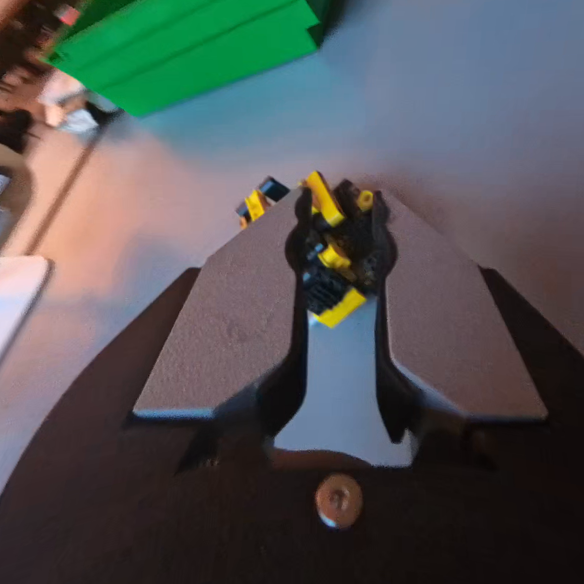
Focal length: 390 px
From the viewpoint of this photo, point 580,405 is 6 cm away.
From the viewpoint of this photo, point 385,47 is 27 cm away.
From the viewpoint of this photo, point 198,137 is 38 cm away.
From the viewpoint of this photo, point 96,138 is 52 cm away.
From the viewpoint of this photo, point 477,290 is 8 cm away.
From the viewpoint of this photo, point 289,166 is 29 cm away.
The distance from the camera to point 398,277 is 9 cm.
